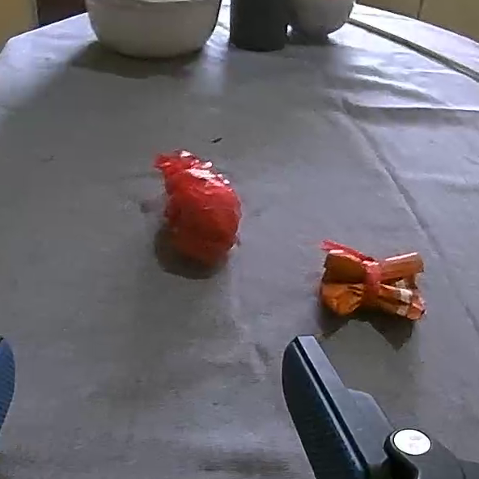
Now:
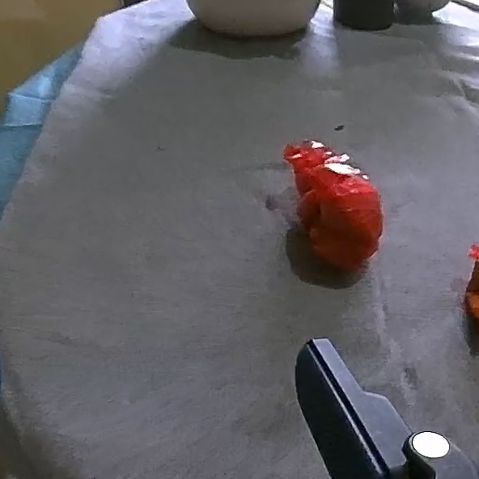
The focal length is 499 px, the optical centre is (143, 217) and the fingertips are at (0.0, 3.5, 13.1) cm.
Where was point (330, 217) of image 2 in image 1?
[188, 215]
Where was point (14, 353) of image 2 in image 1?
out of view
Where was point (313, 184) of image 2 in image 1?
[175, 187]
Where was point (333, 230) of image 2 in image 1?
[191, 227]
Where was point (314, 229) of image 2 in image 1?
[176, 227]
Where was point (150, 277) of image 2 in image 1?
[30, 270]
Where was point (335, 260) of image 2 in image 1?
[195, 254]
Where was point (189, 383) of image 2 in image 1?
[56, 359]
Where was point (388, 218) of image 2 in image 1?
[248, 218]
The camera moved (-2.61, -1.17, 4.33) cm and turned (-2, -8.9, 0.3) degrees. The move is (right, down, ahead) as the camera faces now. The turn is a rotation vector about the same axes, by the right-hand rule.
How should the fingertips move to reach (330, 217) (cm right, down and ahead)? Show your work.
Match in image 1: (188, 215)
Lens distortion: too large to triangulate
Estimated depth ≈ 25.1 cm
Right of the camera ≈ 9.9 cm
Down from the camera ≈ 0.0 cm
Offset = (right, down, depth) − fingertips = (9.9, 0.0, 25.1) − (0.0, 3.5, 13.1) = (9.9, -3.5, 12.0) cm
Would closing now pinch that exact spot? no
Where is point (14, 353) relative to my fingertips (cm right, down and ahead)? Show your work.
Match in image 1: out of view, so can't triangulate
Estimated depth ≈ 25.4 cm
Right of the camera ≈ -7.0 cm
Down from the camera ≈ 7.3 cm
Offset = (right, down, depth) − fingertips = (-7.0, 7.3, 25.4) − (0.0, 3.5, 13.1) = (-7.0, 3.8, 12.3) cm
Would closing now pinch that exact spot? no
